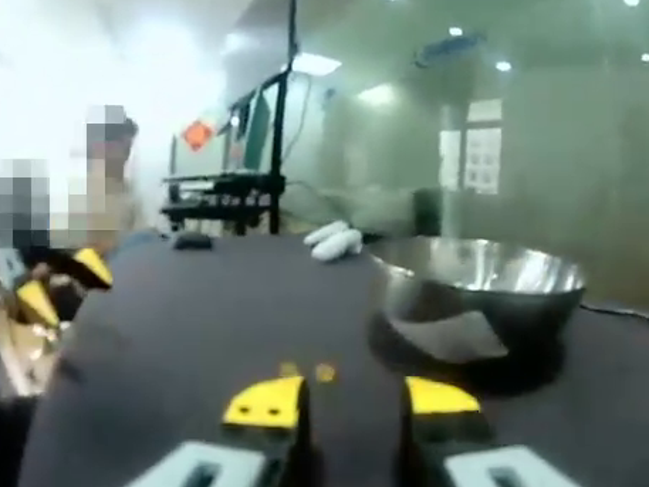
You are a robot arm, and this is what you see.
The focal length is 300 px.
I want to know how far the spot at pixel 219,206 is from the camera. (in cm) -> 177.1 cm.
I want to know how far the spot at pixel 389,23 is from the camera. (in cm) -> 74.2 cm.
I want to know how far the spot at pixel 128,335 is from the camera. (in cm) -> 24.2 cm.
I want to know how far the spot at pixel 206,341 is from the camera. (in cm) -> 25.6 cm.
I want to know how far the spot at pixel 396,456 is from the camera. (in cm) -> 13.4 cm.
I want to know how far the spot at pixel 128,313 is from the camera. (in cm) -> 29.0 cm.
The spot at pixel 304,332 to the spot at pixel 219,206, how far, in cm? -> 164.5 cm.
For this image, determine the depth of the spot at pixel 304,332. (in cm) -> 28.7 cm.
